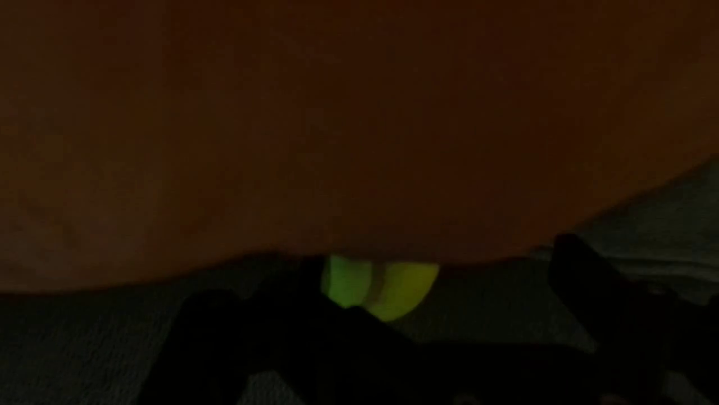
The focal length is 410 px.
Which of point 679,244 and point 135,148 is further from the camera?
point 679,244

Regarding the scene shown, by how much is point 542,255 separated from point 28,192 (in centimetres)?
21.0

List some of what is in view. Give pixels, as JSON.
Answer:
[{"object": "green-yellow ball", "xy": [407, 287]}]

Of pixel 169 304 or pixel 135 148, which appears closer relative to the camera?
pixel 135 148

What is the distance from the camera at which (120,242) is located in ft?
0.242

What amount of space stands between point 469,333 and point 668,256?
0.318 ft

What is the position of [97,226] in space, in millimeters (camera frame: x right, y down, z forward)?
(-44, 4, 68)

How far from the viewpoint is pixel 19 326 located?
0.200 metres

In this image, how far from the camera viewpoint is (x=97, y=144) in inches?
2.04

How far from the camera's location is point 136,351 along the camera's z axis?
19.2cm

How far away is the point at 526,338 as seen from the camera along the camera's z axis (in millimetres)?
193

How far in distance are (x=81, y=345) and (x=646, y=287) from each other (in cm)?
23.1

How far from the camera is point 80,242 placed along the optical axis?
2.87 inches

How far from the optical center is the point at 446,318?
0.199 m

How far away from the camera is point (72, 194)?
60 mm

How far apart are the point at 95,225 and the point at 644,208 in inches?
7.75

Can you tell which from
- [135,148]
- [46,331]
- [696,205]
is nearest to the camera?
[135,148]

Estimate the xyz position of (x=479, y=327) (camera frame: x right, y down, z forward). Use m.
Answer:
(0.056, 0.059, 0.196)
